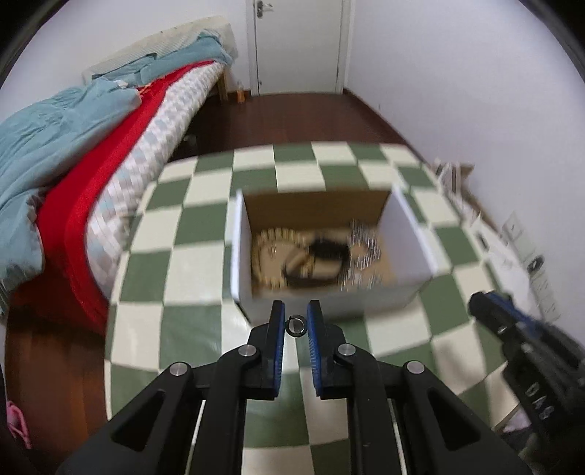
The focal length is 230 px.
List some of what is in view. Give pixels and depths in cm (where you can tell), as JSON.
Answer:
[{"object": "green-and-cream checkered table", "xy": [176, 322], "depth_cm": 21.3}, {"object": "white cardboard box", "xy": [410, 234], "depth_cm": 21.2}, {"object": "small dark ring", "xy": [296, 326]}]

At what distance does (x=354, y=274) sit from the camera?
0.822 ft

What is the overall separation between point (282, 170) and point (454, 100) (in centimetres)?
101.1

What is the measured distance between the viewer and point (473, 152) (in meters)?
0.681

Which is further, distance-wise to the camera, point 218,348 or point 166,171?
point 166,171

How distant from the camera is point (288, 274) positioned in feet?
0.748

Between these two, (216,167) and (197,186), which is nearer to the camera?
(197,186)

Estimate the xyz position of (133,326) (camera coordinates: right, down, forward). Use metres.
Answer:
(-0.191, 0.094, 0.204)

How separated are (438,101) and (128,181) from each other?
4.309 feet

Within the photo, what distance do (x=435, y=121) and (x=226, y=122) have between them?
4.586 feet

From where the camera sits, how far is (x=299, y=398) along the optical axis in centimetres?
17.6

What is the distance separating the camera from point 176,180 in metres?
0.352

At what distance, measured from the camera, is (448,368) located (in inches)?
7.17

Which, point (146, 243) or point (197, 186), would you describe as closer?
point (146, 243)

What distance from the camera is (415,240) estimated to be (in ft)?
0.663

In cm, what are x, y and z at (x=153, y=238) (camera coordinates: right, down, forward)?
(-20.3, -1.3, 27.7)

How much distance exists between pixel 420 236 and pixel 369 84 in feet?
6.030

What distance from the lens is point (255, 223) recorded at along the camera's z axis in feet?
0.866
